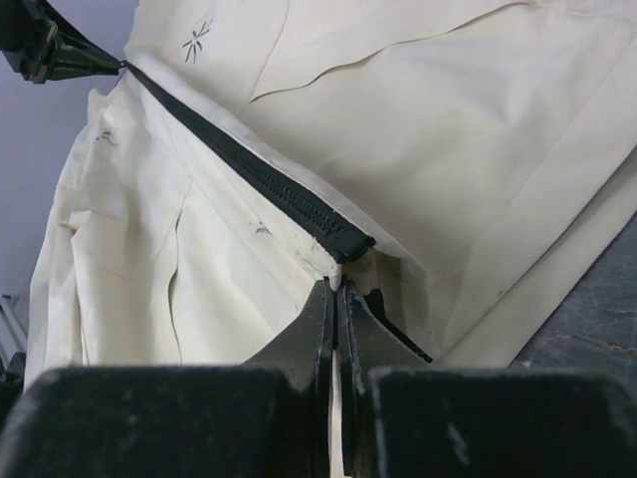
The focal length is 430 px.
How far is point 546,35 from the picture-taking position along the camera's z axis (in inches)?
7.83

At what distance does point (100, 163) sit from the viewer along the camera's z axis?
0.49 metres

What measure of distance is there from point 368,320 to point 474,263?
0.349ft

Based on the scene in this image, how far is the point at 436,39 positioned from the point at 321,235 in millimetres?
159

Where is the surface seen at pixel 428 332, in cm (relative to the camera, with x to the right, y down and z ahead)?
(5.0, 4.2, 19.3)

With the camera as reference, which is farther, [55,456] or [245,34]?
[245,34]

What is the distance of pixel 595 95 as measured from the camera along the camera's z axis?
17.6 cm

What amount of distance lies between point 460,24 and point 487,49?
0.087 feet

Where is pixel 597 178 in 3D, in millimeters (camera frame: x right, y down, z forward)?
(113, -24, 166)

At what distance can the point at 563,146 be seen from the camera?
0.18m

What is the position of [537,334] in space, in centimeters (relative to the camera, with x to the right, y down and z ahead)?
(8.8, 3.8, 16.7)

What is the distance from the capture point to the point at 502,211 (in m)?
0.19

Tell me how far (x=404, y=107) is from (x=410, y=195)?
56 millimetres

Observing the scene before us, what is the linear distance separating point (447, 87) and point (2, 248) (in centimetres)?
74.7

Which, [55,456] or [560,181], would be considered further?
[560,181]

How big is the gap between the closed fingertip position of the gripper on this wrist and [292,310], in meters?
0.10

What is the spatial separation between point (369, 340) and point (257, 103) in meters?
0.30

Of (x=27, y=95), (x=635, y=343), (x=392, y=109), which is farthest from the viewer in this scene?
(x=27, y=95)

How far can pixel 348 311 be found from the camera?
0.11 metres

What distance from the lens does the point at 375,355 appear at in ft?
0.27

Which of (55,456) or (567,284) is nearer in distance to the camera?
(55,456)

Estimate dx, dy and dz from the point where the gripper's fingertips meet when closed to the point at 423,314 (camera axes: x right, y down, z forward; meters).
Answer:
(0.041, 0.017, 0.044)

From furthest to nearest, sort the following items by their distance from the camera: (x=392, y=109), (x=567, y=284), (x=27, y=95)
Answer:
(x=27, y=95), (x=392, y=109), (x=567, y=284)

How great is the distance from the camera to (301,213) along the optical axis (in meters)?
0.17

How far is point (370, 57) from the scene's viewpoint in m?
0.28

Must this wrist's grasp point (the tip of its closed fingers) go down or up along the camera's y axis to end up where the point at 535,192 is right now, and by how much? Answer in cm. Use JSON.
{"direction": "up", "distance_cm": 3.8}

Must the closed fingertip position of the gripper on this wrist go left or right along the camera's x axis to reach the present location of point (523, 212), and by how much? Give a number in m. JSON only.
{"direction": "right", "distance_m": 0.083}
